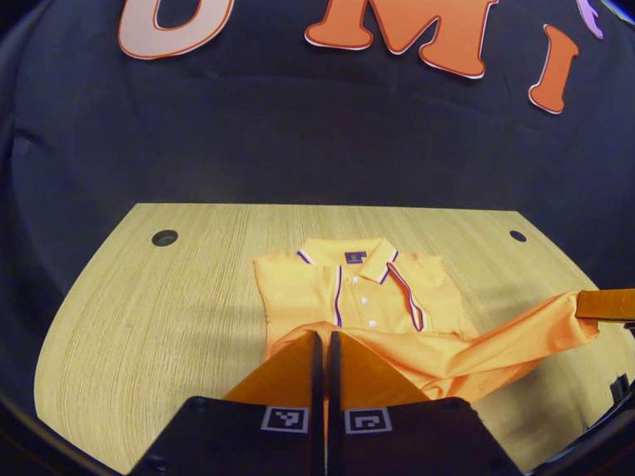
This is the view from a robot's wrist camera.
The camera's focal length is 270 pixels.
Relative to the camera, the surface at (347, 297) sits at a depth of 385mm.
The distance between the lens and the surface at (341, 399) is 83mm.
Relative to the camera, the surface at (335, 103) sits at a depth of 445mm.
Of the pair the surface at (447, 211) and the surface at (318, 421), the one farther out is the surface at (447, 211).
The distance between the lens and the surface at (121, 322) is 298mm.
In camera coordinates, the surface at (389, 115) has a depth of 461mm.
